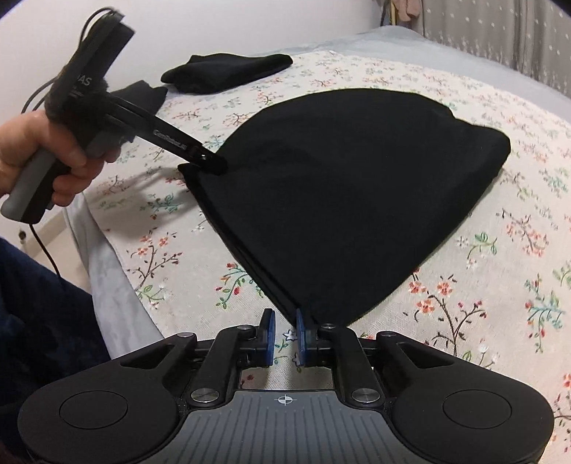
Input: How far away does the surface at [126, 153] sit from the point where this was shot in centimetres? Round it. Tell me briefly.
Output: Somewhere near 36 cm.
Input: Find a small white crosshair and give the pixel. If it isn't there, say "NOT_FOUND".
Output: [285, 399]
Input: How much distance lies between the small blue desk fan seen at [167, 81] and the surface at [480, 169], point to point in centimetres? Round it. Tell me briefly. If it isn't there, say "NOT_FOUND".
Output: NOT_FOUND
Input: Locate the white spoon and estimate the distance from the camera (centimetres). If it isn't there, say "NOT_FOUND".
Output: NOT_FOUND
